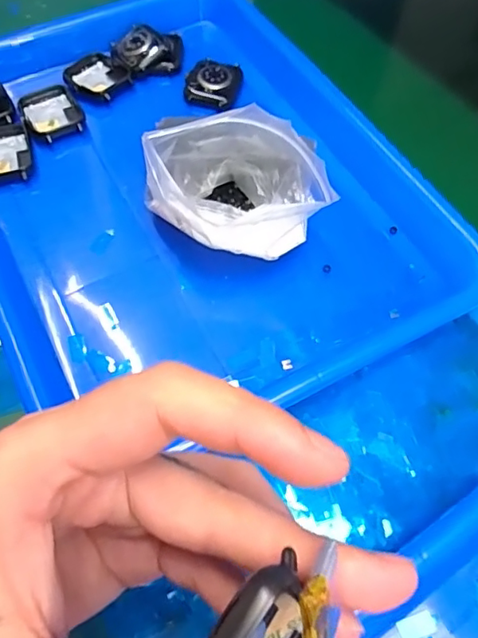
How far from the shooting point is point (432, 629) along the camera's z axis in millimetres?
225

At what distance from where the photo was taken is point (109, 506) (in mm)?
138

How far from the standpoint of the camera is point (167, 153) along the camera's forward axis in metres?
0.293

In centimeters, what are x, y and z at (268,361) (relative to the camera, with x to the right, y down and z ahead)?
(1.5, 2.3, 28.7)

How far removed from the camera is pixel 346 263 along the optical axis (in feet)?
1.047

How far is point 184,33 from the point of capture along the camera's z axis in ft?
1.374

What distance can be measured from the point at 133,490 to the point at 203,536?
21 mm

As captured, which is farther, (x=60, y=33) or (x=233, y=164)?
(x=60, y=33)

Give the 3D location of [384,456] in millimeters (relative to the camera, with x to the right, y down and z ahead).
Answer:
(70, 66, 263)

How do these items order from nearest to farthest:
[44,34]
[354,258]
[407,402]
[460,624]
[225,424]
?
1. [225,424]
2. [460,624]
3. [407,402]
4. [354,258]
5. [44,34]

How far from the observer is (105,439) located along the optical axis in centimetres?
12.3

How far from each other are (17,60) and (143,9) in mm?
101

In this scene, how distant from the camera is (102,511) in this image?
0.139 meters

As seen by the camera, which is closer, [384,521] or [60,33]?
[384,521]

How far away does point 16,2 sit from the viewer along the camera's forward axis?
45.1cm

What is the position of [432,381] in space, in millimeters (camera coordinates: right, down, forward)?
(102, 33, 286)

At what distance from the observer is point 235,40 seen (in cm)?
40.3

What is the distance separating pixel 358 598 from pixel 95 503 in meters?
0.067

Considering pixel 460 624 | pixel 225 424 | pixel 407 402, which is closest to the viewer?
pixel 225 424

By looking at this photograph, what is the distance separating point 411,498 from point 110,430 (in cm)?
18.1

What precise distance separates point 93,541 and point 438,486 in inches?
6.64

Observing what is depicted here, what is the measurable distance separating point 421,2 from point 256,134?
1633 mm

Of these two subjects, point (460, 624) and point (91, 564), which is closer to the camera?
point (91, 564)
